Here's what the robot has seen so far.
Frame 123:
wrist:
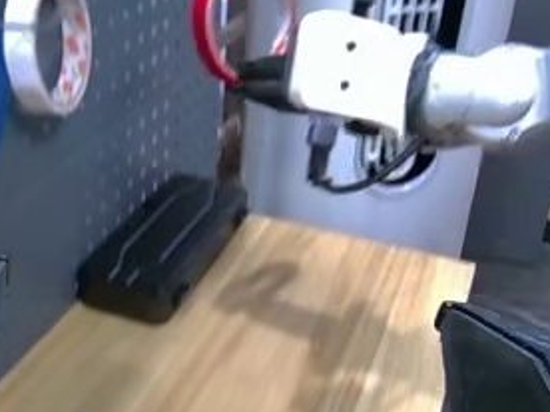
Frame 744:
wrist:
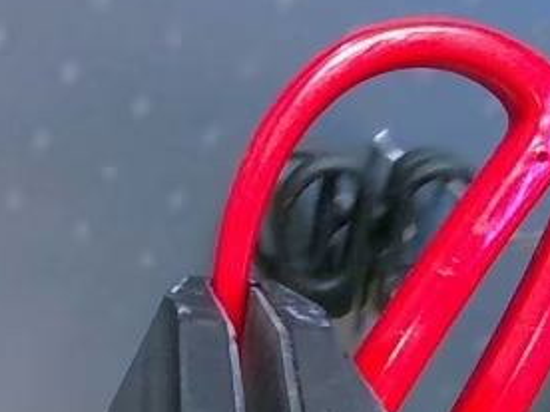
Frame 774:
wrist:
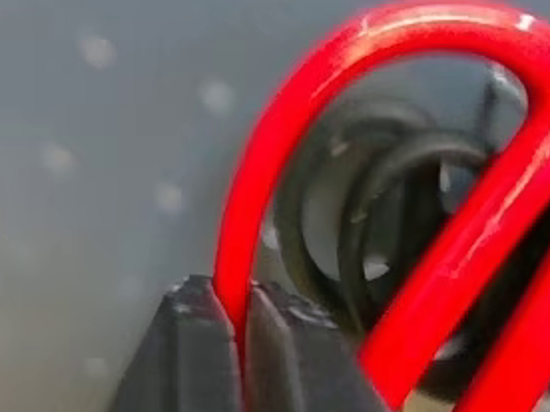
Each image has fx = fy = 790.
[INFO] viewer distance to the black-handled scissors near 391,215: 121 mm.
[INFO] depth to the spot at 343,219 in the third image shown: 120 mm.
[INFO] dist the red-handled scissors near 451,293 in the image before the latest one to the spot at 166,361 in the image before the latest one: 43 mm.
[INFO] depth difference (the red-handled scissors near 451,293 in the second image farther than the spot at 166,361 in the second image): 20 mm.
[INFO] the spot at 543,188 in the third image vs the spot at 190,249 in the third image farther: The spot at 190,249 in the third image.
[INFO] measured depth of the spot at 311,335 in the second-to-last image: 98 mm.
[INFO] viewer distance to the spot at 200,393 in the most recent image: 87 mm.
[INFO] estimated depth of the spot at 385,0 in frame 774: 141 mm.
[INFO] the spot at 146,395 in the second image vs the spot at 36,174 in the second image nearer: The spot at 146,395 in the second image.
